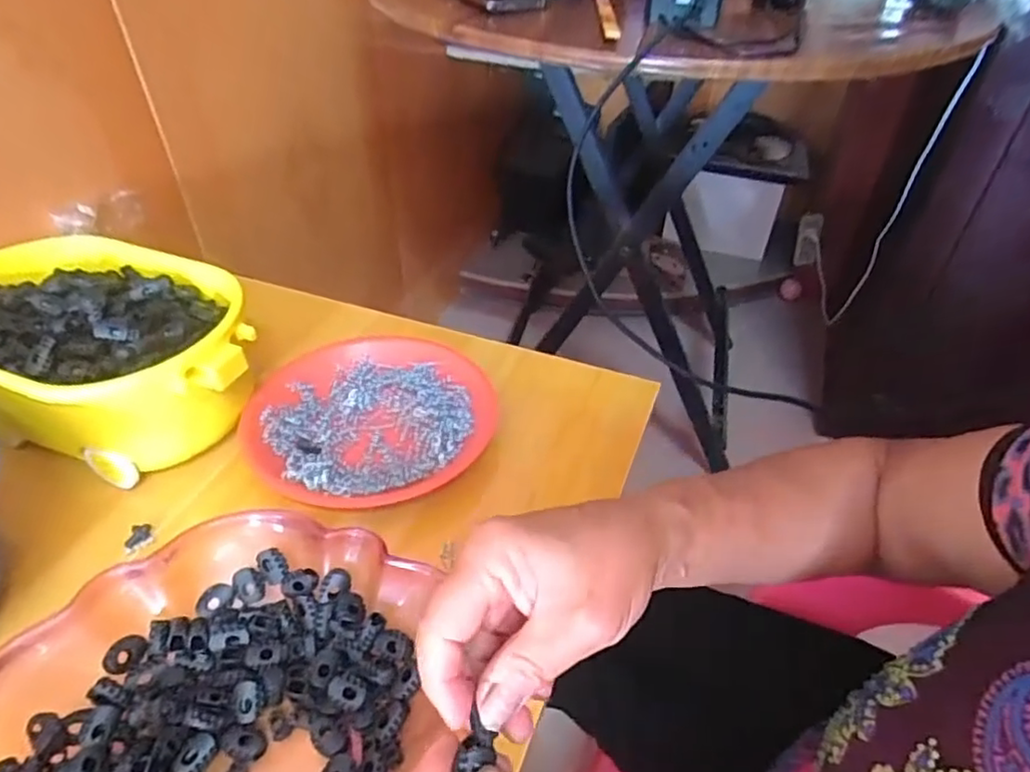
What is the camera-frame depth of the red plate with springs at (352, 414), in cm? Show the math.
Opposite edges: (240, 423), (498, 423)
Actual size across the view ~ 21.3 cm
Size in pixels = 498 - 240 = 258 px
Focal length ~ 640 px
Depth = focal length * actual size / size in pixels = 640 * 21.3 / 258 = 52.8 cm
